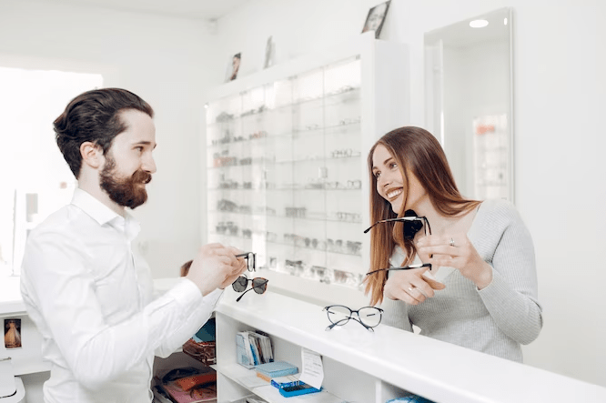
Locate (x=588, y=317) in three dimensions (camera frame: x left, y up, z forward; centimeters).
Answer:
(-132, -54, 276)

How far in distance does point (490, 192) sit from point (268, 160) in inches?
84.2

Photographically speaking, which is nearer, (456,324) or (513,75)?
(456,324)

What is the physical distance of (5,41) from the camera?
5107 millimetres

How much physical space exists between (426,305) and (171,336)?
788 millimetres

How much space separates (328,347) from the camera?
5.00 ft

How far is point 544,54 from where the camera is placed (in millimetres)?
2910

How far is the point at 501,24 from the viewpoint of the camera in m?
3.08

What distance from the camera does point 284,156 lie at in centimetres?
467

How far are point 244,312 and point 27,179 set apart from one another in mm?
4184

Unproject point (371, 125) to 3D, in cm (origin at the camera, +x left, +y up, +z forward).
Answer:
(-41, 46, 359)

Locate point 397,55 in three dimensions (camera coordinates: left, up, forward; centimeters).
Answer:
(-58, 90, 368)

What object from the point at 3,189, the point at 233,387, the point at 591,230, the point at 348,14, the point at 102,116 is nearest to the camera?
the point at 102,116

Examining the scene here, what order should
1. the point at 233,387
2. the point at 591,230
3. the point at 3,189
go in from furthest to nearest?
the point at 3,189 > the point at 591,230 > the point at 233,387

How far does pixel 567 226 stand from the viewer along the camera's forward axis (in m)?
2.85

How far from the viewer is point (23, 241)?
5.33m

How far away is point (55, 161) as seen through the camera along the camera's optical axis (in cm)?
550

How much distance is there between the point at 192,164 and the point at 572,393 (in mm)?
5316

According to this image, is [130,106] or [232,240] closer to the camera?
[130,106]

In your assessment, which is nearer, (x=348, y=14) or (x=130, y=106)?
(x=130, y=106)

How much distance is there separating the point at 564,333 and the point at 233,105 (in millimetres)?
3455

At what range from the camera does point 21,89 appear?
17.6ft

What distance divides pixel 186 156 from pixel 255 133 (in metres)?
1.34
